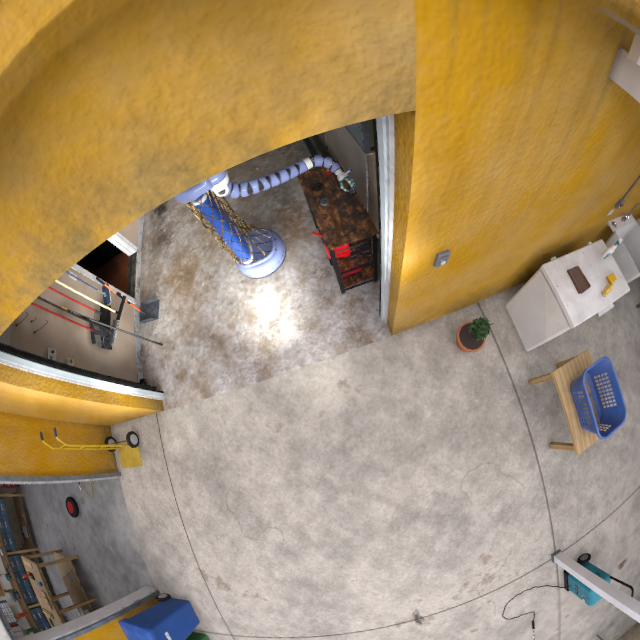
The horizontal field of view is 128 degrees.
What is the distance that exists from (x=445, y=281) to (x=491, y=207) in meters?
0.713

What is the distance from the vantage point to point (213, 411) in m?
2.657

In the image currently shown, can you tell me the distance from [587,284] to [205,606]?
4.855 metres

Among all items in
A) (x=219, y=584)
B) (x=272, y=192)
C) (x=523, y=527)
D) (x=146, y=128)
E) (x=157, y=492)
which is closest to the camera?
(x=146, y=128)

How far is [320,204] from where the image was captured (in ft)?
7.109

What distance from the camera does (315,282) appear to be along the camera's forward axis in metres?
2.895

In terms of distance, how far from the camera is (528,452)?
6.394ft

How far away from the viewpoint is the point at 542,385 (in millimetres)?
2110

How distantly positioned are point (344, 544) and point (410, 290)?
7.341 feet

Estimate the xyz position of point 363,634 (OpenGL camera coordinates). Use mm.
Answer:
(433, -3128, -1591)

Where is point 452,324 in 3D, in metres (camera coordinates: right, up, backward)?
(1.236, -0.042, -2.488)

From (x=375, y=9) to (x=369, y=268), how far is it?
2.451 meters

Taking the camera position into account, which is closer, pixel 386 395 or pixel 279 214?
pixel 386 395

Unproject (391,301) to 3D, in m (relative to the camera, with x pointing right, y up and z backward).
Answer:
(0.508, 0.131, -1.997)

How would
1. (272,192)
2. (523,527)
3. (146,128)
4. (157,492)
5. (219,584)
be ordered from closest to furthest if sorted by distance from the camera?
(146,128) < (523,527) < (219,584) < (157,492) < (272,192)

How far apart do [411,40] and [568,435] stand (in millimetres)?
3169

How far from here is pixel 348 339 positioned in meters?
2.639

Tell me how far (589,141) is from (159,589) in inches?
212.45

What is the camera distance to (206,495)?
2.378 m

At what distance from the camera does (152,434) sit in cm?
269.6

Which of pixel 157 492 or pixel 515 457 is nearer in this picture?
pixel 515 457

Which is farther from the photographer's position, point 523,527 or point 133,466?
point 133,466

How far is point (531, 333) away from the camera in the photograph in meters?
2.055
